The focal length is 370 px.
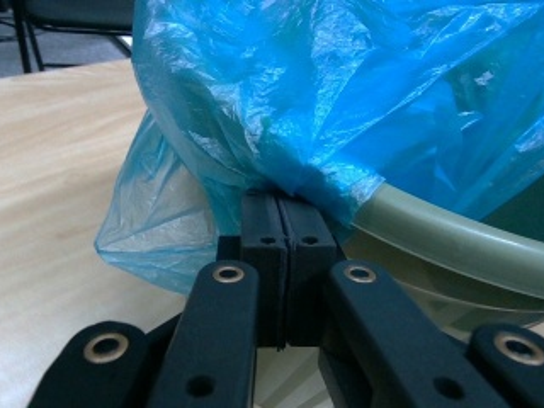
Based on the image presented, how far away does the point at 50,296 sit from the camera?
0.240m

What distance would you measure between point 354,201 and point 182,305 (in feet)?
0.662

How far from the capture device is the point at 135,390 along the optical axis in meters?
0.050

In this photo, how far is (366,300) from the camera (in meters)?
0.068

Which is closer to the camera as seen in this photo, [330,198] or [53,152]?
[330,198]

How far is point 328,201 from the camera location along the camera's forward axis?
0.324 feet

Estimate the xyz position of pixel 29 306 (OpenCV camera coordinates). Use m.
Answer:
(-0.162, 0.069, 0.232)

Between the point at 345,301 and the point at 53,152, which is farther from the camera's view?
the point at 53,152

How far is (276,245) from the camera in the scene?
3.14 inches

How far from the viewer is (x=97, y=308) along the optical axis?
9.60 inches

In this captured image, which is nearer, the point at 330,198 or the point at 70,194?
the point at 330,198

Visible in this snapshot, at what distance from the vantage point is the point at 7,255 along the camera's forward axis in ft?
0.824

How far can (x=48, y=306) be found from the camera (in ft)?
0.771

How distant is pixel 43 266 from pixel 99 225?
5.2 cm

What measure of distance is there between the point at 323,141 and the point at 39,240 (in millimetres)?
256

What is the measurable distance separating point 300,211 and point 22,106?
40.1cm

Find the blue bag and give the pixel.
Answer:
(286, 102)

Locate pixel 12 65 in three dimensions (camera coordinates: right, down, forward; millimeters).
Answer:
(-1083, -581, 1440)
